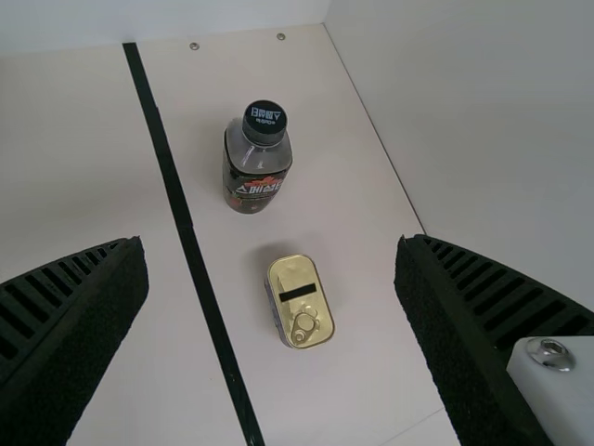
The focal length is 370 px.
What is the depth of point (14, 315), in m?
0.075
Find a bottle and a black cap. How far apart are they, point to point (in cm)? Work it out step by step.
Bottle: at (258, 155), depth ≈ 35.0 cm
Black cap: at (264, 116), depth ≈ 33.0 cm
Gap in the image plane ≈ 3.3 cm
Depth gap = 35.0 − 33.0 = 2.0 cm
Distance = √(gap in the image plane² + depth gap²) = √(3.3² + 2.0²) = 3.9 cm
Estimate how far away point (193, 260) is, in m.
0.434
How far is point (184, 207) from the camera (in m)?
0.453
